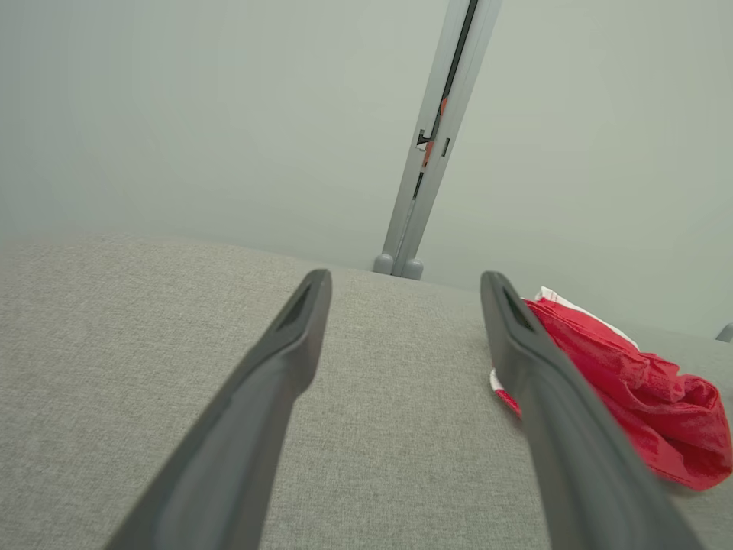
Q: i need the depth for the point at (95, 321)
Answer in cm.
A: 29.7 centimetres.
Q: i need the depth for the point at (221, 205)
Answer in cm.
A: 72.8 centimetres.
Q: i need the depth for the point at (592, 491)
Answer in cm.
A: 5.4 centimetres.
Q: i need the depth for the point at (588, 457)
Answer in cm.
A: 5.7 centimetres.
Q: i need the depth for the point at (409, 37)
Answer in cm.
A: 59.1 centimetres.
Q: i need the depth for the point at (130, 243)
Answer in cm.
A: 40.8 centimetres.
